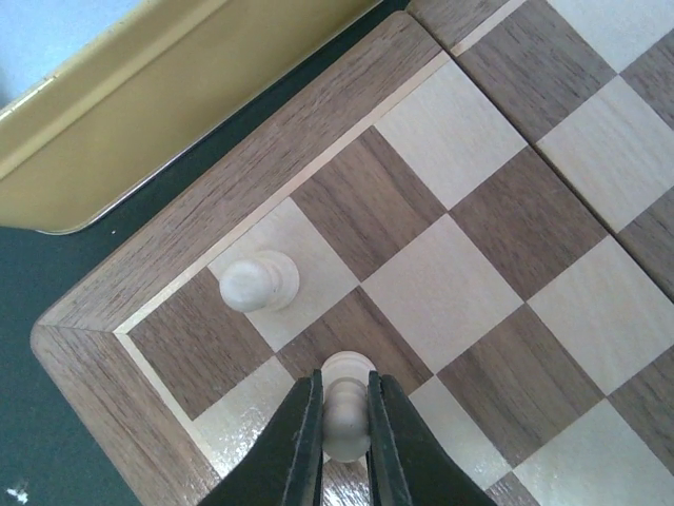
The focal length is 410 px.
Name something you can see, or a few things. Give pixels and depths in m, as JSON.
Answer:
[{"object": "held pawn", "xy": [345, 430], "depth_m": 0.081}, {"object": "pale beige pawn", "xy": [344, 392], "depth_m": 0.086}]

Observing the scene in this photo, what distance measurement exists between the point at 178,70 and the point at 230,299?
6.3cm

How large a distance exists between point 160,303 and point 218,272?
1.9cm

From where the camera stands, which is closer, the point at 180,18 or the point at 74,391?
the point at 180,18

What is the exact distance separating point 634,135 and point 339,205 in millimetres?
78

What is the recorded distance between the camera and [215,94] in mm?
123

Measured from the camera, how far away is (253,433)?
111mm

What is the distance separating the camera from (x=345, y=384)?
0.091 m

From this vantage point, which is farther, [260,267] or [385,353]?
[385,353]

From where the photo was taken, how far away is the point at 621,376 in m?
0.102

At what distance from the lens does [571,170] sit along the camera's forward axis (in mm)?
106

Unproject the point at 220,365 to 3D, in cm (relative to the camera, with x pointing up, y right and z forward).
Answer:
(-3.0, -3.1, 11.2)

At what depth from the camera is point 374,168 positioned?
11.0 centimetres

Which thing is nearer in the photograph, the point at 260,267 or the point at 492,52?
the point at 260,267

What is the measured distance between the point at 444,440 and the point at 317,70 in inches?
4.71

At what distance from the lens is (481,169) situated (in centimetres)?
10.8

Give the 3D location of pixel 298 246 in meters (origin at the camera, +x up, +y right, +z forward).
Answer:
(0.002, -0.009, 0.112)

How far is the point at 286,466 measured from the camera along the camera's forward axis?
0.184 ft
